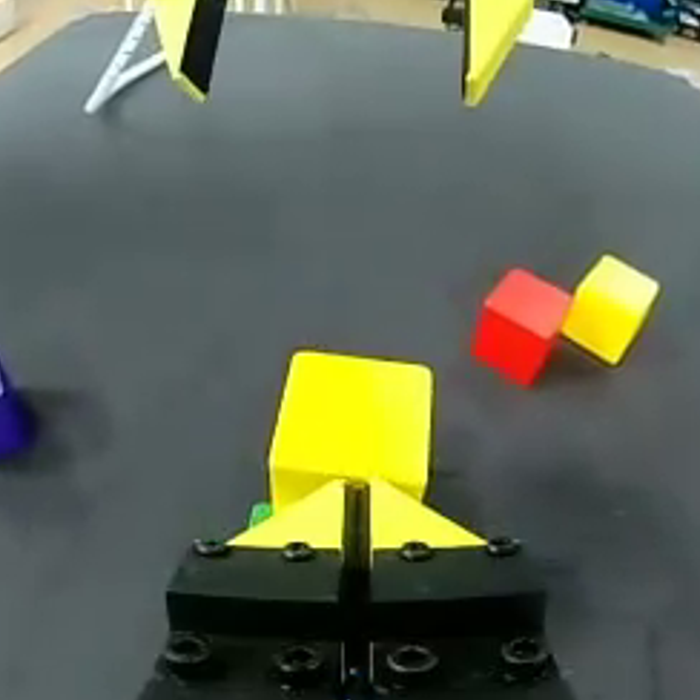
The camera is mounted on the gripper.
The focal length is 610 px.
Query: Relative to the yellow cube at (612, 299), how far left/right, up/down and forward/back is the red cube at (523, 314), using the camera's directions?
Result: Left by 4.2 centimetres, down by 0.5 centimetres, back by 1.0 centimetres
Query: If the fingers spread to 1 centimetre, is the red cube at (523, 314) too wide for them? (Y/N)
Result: Y
